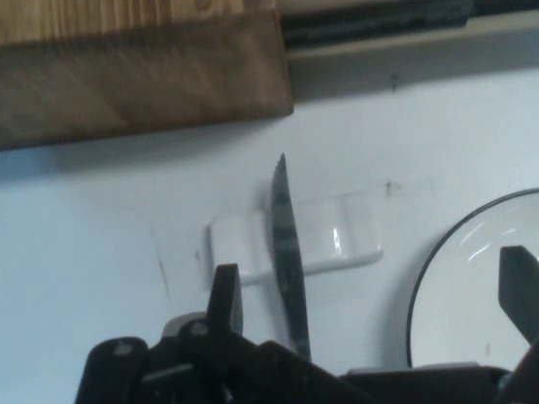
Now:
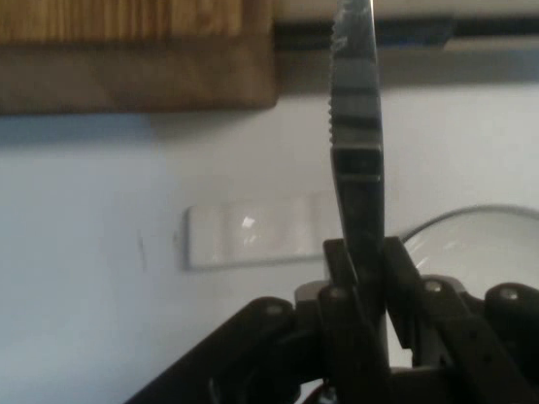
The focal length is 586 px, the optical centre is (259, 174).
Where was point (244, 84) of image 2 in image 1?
[255, 83]
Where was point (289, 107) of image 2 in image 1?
[308, 111]
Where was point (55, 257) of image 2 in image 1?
[71, 290]
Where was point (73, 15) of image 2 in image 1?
[68, 13]
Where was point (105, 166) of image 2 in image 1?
[118, 190]
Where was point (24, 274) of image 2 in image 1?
[39, 311]
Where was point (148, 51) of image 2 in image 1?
[149, 47]
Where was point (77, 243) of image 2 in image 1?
[93, 273]
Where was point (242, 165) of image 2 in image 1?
[261, 176]
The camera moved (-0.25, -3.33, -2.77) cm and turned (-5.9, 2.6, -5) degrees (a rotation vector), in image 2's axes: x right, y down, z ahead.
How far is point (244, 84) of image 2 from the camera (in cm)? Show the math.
In image 1: (255, 83)
Lens distortion: small
With the camera's turn undone = (255, 83) rotated by (5.9, -2.6, 5) degrees = (239, 19)
Shift in y = 19 - 84 = -65 px
Pixels from centre = 19 - 174 = -155 px
Depth = (focal length · move down - pixels from centre · move ahead) / shift = (586 · (-3.33) - (-155) · (-2.77)) / (-65) = (-1951.38 - 429.35) / (-65) = -2380.73 / (-65) = 36.6 cm
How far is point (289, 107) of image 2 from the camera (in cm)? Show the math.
In image 1: (308, 111)
Lens distortion: small
With the camera's turn undone = (308, 111) rotated by (5.9, -2.6, 5) degrees = (290, 53)
Shift in y = 53 - 107 = -54 px
Pixels from centre = 53 - 174 = -121 px
Depth = (focal length · move down - pixels from centre · move ahead) / shift = (586 · (-3.33) - (-121) · (-2.77)) / (-54) = (-1951.38 - 335.17) / (-54) = -2286.55 / (-54) = 42.3 cm
